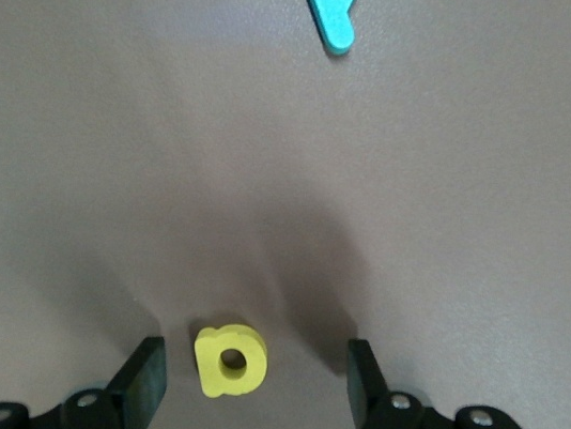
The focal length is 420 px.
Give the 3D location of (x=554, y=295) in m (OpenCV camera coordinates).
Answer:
(0.100, 0.030, 0.152)

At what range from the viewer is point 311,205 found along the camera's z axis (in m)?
0.15

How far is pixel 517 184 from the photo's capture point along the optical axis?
146 millimetres

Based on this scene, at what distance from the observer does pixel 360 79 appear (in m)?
0.14

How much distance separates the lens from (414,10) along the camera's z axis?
13.7 centimetres

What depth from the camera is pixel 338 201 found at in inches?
5.78

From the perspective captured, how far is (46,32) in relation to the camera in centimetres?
13.8

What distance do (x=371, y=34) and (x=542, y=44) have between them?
0.06 meters

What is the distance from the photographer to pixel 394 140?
0.471 feet

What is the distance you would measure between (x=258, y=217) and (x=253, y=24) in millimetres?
66

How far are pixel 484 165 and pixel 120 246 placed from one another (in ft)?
0.44

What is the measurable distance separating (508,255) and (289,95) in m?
0.10

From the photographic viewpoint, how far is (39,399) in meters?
0.16

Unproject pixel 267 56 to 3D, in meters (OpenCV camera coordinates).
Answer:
(-0.006, -0.054, 0.139)

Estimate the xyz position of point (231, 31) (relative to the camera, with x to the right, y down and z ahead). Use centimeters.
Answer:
(-1.8, -6.2, 13.8)

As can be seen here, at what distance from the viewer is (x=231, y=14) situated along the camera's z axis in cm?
13.7

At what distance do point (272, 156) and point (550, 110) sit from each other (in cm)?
9.8

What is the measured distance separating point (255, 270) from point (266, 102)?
0.06 m
